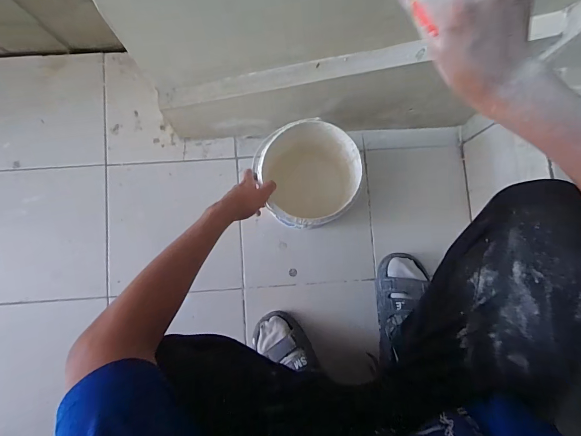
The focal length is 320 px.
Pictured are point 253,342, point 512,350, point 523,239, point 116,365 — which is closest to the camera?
point 116,365

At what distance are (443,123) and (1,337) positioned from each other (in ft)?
3.64

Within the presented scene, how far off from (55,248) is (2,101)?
0.38 meters

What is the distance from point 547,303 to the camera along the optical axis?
311 millimetres

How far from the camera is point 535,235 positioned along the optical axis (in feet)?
0.99

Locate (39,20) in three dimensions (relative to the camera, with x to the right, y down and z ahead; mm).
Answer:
(-525, -413, 678)

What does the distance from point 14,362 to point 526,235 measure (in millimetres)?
1062

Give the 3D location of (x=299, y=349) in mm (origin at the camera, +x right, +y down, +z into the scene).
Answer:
(18, 270, 657)

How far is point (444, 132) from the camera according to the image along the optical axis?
78.2 centimetres

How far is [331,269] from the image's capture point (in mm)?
746

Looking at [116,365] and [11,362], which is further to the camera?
[11,362]

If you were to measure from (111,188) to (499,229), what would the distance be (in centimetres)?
75.7

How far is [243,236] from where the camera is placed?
29.09 inches

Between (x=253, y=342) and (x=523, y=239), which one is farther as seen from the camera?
(x=253, y=342)

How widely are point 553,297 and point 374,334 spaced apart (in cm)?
45.8

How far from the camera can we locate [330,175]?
74.4cm

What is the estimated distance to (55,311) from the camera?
0.84 metres

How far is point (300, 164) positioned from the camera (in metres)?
0.73

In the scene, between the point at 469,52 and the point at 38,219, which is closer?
the point at 469,52

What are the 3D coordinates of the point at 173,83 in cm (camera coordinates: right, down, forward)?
(-21.8, -24.8, 60.2)

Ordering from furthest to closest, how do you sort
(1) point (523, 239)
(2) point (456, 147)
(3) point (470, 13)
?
(2) point (456, 147), (1) point (523, 239), (3) point (470, 13)

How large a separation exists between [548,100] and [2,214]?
1.02 m

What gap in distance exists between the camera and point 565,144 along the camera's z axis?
27.8 cm
